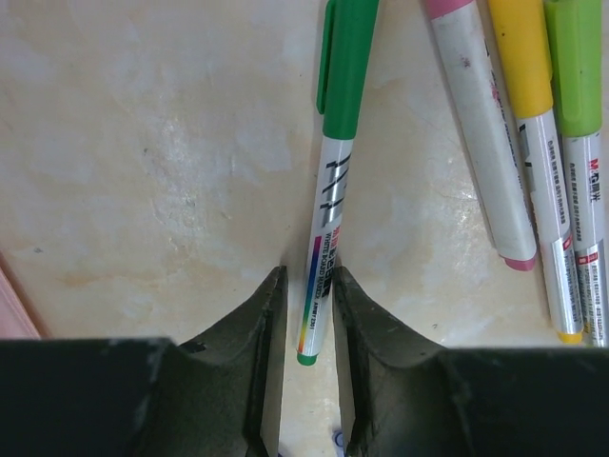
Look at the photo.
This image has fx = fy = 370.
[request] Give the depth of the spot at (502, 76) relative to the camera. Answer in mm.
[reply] 113 mm or so.
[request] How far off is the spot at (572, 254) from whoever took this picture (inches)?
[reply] Depth: 5.3 in.
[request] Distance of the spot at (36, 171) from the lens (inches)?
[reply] 5.4 in.
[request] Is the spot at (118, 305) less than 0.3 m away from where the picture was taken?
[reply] yes
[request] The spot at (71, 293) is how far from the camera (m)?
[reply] Maybe 0.161 m.
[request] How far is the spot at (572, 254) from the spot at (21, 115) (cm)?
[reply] Looks like 20.1 cm.
